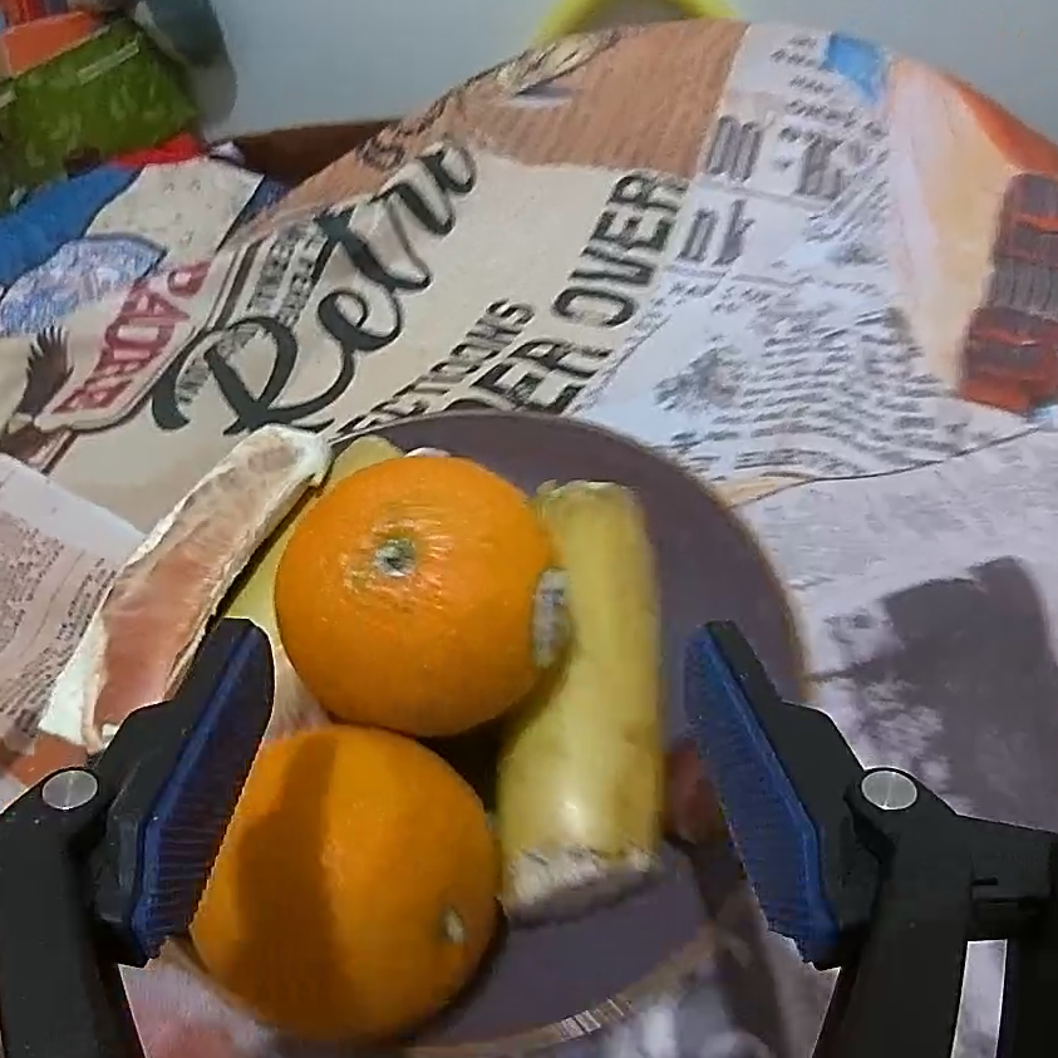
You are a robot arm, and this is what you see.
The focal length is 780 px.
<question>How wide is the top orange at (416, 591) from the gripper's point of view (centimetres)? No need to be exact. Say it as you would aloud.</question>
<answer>six centimetres</answer>
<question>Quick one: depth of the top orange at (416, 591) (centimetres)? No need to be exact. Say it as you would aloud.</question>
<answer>fifteen centimetres</answer>
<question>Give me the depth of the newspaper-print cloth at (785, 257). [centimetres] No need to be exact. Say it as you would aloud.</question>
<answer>thirty-eight centimetres</answer>
